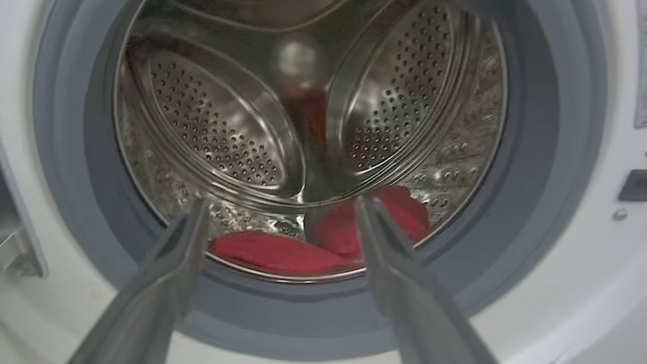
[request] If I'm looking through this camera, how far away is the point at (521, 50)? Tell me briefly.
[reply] The point at (521, 50) has a depth from the camera of 25 cm.
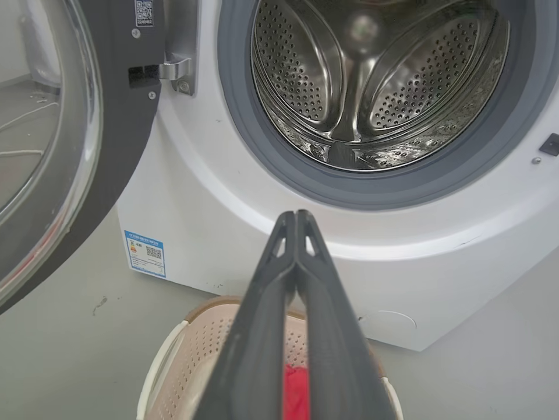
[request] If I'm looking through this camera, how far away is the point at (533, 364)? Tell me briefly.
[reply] The point at (533, 364) has a depth from the camera of 62 cm.
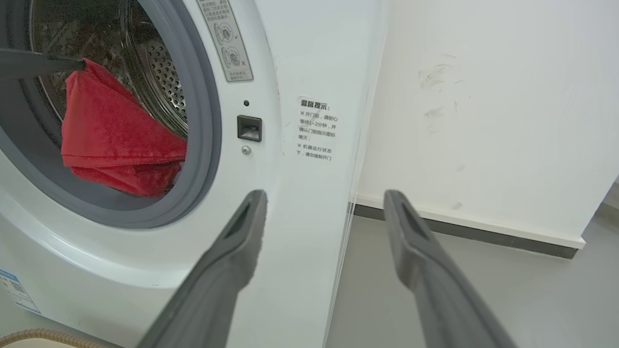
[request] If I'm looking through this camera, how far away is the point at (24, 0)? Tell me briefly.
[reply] The point at (24, 0) has a depth from the camera of 36 cm.
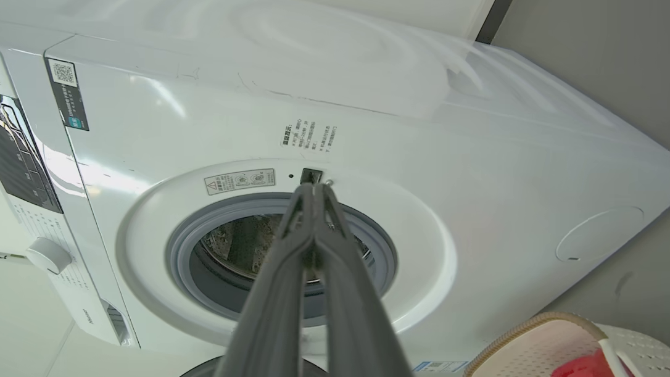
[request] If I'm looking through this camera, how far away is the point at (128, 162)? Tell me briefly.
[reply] The point at (128, 162) has a depth from the camera of 29 cm.
